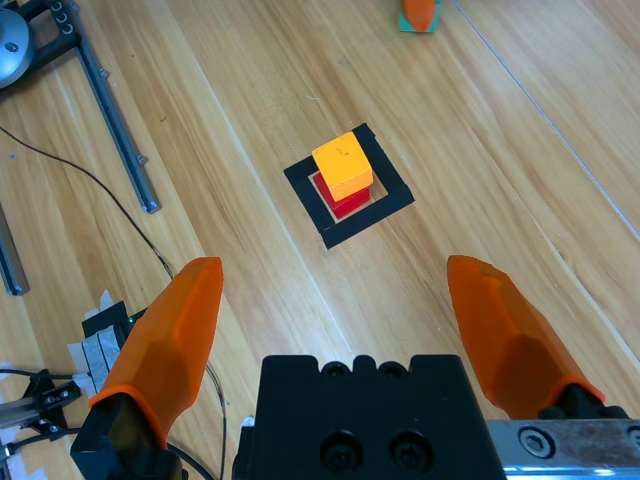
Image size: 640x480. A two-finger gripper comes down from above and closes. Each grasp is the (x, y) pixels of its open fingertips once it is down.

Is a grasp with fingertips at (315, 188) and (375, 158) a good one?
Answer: Yes

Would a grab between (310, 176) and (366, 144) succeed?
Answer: Yes

